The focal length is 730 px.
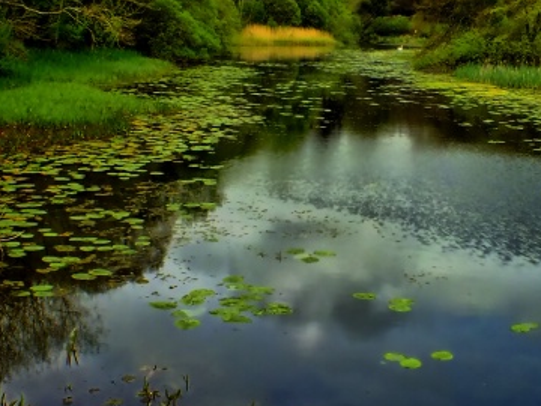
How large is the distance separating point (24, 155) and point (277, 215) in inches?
179

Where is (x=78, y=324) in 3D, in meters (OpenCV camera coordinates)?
(-1.43, 0.90, 5.83)

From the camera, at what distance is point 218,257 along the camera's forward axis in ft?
24.0

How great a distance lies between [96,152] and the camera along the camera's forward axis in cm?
1176

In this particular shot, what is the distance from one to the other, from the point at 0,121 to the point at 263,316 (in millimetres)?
8639

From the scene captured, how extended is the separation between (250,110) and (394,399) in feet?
42.8

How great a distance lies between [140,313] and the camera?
6.03 m

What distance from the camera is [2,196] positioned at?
29.4ft

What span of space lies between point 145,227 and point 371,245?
8.08 ft

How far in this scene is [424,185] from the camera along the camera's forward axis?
10.4 m

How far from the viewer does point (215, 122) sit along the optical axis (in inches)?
602

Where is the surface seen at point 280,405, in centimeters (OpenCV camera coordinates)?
(7, 124, 470)

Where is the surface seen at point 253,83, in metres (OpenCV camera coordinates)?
(-0.56, -3.97, 24.23)

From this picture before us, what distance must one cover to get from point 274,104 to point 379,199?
939 cm

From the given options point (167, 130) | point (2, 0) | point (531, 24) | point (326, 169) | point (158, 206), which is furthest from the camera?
point (531, 24)

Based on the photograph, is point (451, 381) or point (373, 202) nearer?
point (451, 381)

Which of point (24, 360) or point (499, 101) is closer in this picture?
point (24, 360)

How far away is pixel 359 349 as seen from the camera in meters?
5.44

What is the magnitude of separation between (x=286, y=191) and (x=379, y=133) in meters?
5.52

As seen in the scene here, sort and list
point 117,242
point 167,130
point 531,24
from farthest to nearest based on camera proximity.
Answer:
point 531,24
point 167,130
point 117,242

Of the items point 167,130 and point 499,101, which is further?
point 499,101

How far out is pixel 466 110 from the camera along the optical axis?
18.4m

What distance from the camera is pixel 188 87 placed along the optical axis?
2208 centimetres
